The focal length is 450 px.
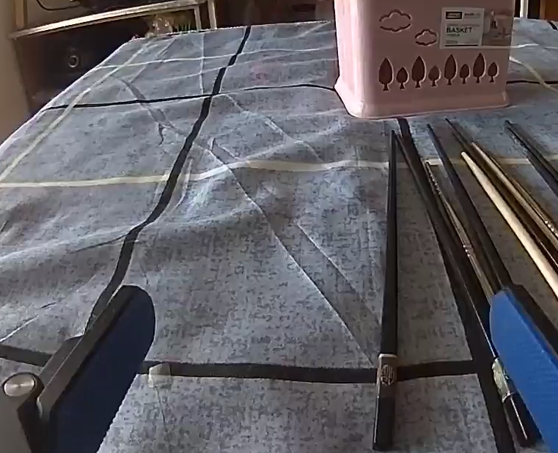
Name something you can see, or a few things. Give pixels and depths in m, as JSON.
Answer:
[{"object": "tabletop", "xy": [255, 238], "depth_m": 0.236}, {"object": "lone black chopstick", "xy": [388, 289], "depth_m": 0.196}]

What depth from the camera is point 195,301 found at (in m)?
0.202

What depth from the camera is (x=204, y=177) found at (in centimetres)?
29.1

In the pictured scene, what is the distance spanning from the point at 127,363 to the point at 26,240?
19.8cm

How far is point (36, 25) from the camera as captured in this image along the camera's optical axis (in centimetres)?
129.0

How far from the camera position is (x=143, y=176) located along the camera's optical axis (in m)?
0.303

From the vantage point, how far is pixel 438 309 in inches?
7.25

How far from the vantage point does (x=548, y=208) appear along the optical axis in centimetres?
22.6

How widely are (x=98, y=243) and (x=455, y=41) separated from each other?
298 millimetres

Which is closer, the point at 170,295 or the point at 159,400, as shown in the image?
the point at 159,400

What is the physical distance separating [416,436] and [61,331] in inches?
6.13

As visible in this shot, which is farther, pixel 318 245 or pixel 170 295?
pixel 318 245

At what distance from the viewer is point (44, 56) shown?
1.428 metres

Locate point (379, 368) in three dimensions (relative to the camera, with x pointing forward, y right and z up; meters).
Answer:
(0.161, 0.036, -0.054)

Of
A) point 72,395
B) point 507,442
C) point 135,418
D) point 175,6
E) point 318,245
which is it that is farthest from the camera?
point 175,6

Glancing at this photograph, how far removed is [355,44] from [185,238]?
203 millimetres

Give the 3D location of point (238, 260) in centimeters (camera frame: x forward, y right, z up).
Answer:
(22.5, -2.0, -1.7)

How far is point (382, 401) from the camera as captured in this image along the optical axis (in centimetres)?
15.0
